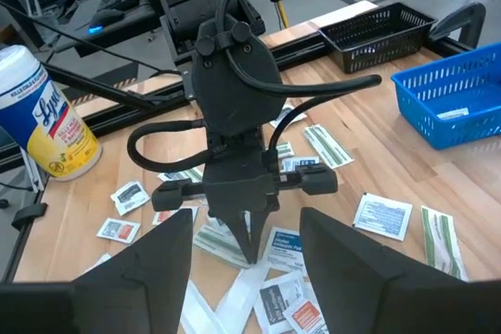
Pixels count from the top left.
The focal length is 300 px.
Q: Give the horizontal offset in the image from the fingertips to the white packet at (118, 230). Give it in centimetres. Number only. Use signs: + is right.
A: -15.4
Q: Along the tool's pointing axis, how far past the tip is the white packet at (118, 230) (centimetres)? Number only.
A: 26.8
